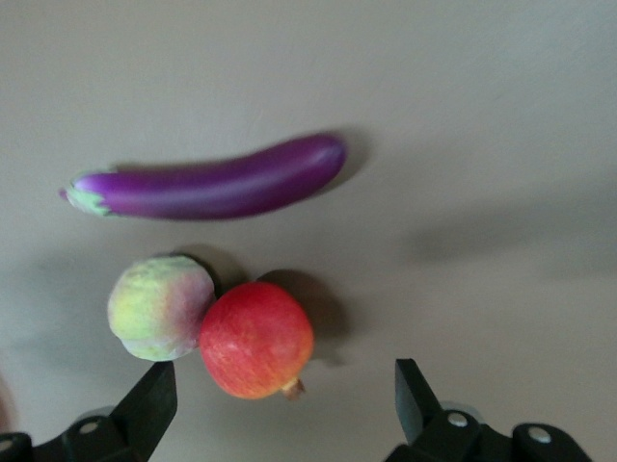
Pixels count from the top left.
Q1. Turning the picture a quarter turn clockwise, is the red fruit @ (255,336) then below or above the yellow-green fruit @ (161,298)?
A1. below

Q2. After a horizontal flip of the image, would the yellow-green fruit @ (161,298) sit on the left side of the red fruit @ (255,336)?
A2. no

